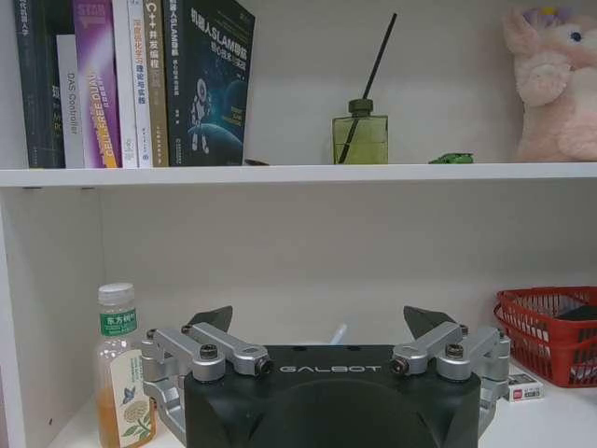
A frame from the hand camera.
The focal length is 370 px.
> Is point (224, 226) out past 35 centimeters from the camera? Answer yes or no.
yes
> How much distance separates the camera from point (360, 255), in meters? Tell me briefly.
Seen from the camera, point (360, 255) lies at a depth of 0.684 meters.
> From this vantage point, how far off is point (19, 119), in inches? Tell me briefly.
From the viewpoint of this photo, point (19, 119) is 16.8 inches away.
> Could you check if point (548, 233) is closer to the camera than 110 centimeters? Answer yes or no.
yes
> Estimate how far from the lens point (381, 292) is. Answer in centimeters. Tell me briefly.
The estimated depth of point (381, 292) from the camera is 69.5 centimeters.
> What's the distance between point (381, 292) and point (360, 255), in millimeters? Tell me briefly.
In the real scene, point (381, 292) and point (360, 255) are separated by 83 millimeters, point to point.
